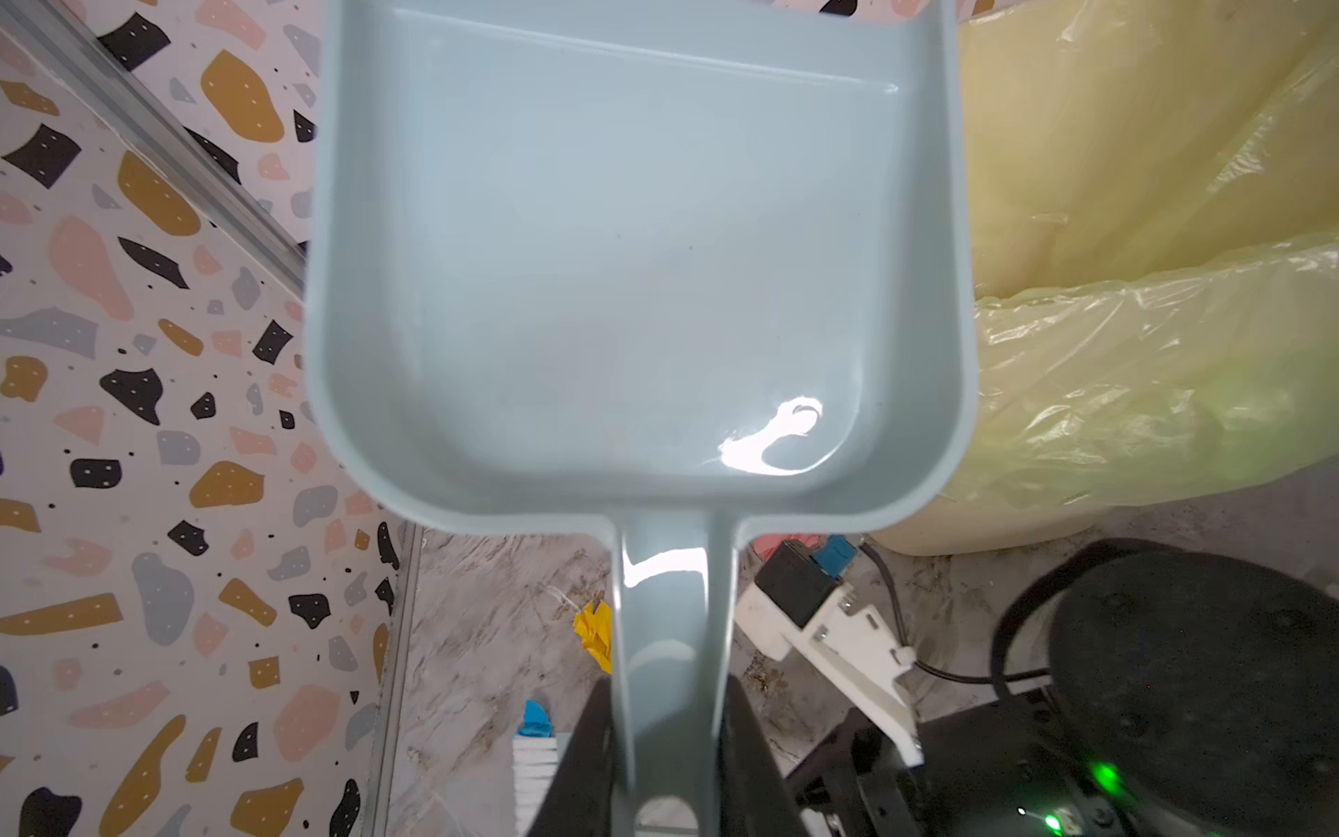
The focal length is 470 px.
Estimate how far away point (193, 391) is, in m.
0.414
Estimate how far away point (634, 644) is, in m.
0.080
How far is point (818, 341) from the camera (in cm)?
10.9
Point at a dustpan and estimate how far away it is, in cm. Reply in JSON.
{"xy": [639, 294], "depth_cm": 10.4}
